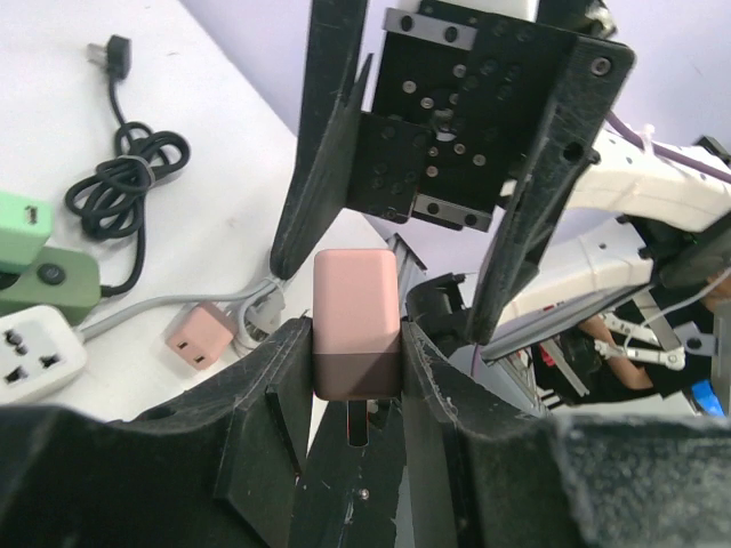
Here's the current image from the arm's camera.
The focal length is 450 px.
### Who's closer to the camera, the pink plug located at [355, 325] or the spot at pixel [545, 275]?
Going with the pink plug located at [355, 325].

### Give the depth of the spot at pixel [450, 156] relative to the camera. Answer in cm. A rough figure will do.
I'd estimate 21 centimeters.

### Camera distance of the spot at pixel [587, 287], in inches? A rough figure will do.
18 inches from the camera.

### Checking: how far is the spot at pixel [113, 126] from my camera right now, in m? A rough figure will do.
0.44 meters, roughly.

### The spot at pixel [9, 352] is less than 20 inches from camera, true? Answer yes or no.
yes

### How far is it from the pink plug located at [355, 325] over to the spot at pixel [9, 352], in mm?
About 237 millimeters.

